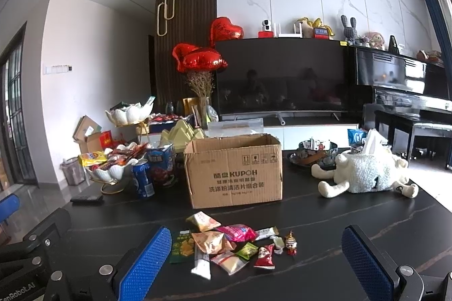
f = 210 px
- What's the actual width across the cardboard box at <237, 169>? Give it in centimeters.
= 22.8
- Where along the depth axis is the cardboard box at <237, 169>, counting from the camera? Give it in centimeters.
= 48.0
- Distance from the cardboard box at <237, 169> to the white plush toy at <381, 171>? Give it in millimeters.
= 401
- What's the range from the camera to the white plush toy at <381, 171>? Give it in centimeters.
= 51.5
